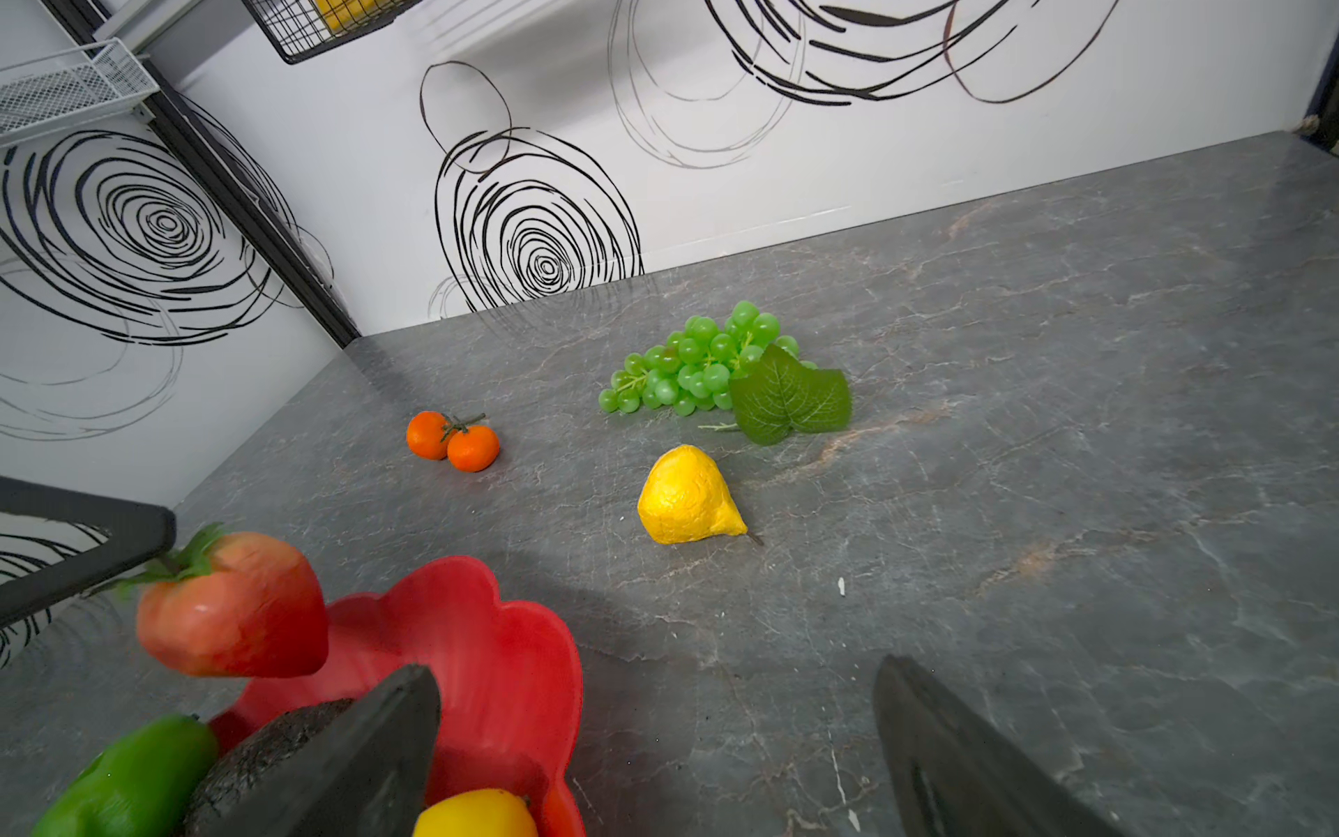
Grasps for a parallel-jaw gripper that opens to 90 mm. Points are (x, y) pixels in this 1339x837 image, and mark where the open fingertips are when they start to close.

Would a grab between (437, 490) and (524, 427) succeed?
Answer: Yes

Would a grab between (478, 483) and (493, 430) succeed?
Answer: Yes

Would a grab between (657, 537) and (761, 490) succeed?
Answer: No

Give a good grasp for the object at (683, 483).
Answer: [[626, 534], [748, 484]]

